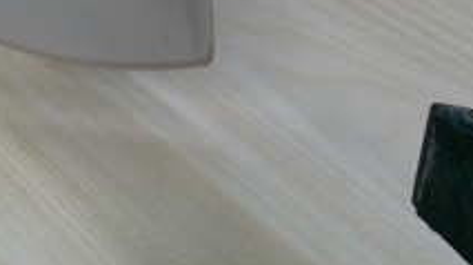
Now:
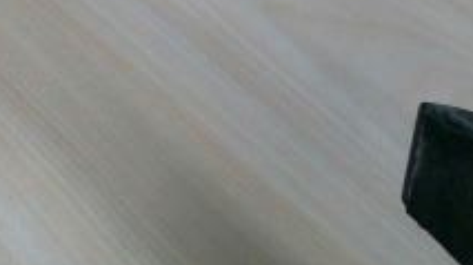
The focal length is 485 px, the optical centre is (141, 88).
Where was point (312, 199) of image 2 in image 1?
[307, 238]
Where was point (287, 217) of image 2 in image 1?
[286, 255]
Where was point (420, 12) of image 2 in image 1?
[392, 69]
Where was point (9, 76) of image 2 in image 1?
[31, 136]
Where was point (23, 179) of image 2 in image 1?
[45, 229]
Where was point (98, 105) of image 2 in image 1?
[112, 160]
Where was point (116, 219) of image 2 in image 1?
[131, 263]
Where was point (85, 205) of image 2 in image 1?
[102, 251]
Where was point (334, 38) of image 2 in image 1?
[318, 94]
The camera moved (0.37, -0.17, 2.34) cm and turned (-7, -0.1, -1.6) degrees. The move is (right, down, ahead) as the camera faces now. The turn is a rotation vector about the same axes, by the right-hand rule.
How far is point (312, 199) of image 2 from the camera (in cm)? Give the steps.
Same point in image 1: (307, 238)
Lens distortion: small
Corrected for the turn = (307, 238) rotated by (7, 0.1, 1.6) degrees = (300, 180)
Shift in y = 180 − 199 = -19 px
Pixels from centre = 180 − 88 = 92 px
Depth = (focal length × move down − pixels from centre × move ahead) / shift = (485 × (-0.17) − 92 × 2.34) / (-19) = (-82.45 − 215.28) / (-19) = -297.73 / (-19) = 15.7 cm
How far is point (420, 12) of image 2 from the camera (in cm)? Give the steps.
Same point in image 1: (392, 69)
Lens distortion: small
Corrected for the turn = (392, 69) rotated by (7, 0.1, 1.6) degrees = (397, 16)
Shift in x = 397 − 420 = -23 px
Pixels from centre = 397 − 141 = 256 px
Depth = (focal length × move right − pixels from centre × move ahead) / shift = (485 × 0.37 − 256 × 2.34) / (-23) = (179.45 − 599.04) / (-23) = -419.59 / (-23) = 18.2 cm
